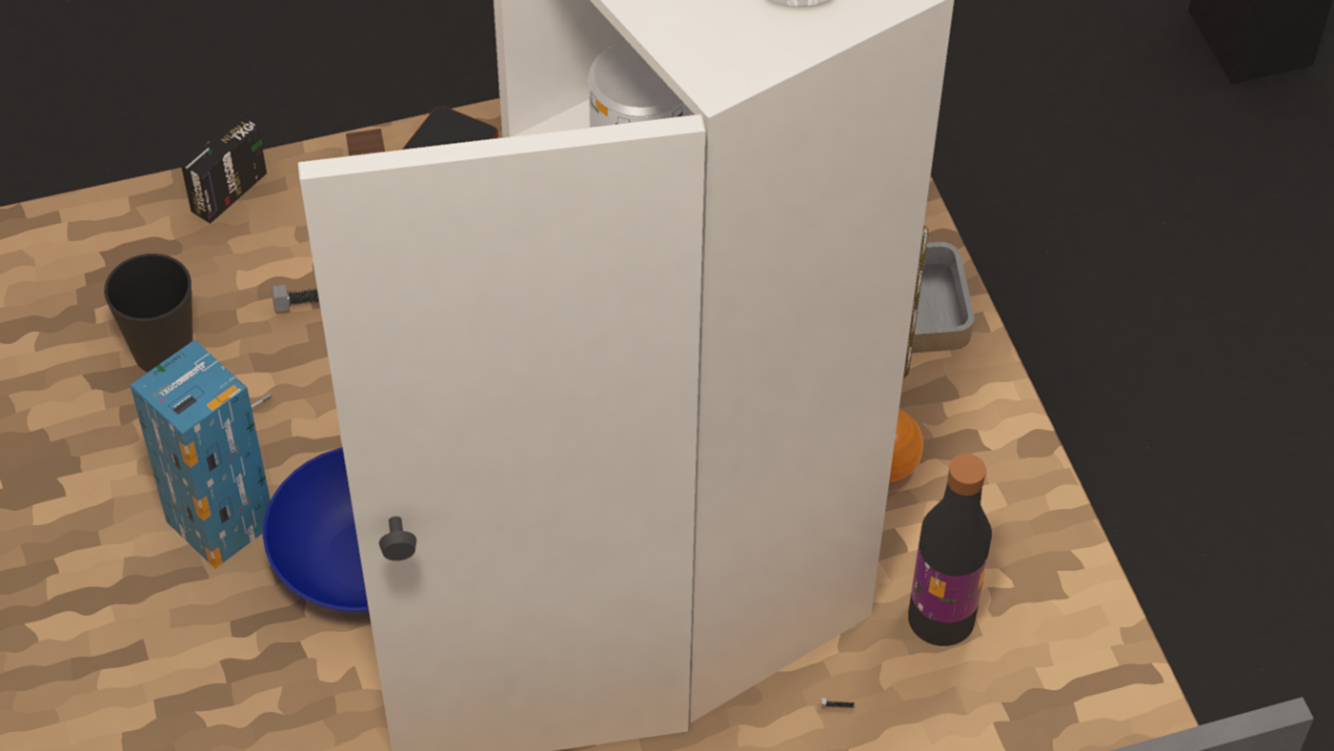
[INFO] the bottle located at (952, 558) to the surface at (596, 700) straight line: 0.32 m
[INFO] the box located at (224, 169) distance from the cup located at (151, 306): 0.17 m
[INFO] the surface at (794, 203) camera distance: 1.74 m
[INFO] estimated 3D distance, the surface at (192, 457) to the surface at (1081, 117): 1.97 m
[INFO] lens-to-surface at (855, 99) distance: 1.70 m
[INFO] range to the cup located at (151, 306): 2.45 m
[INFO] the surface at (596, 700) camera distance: 2.15 m
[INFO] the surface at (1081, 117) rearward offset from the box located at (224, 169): 1.28 m
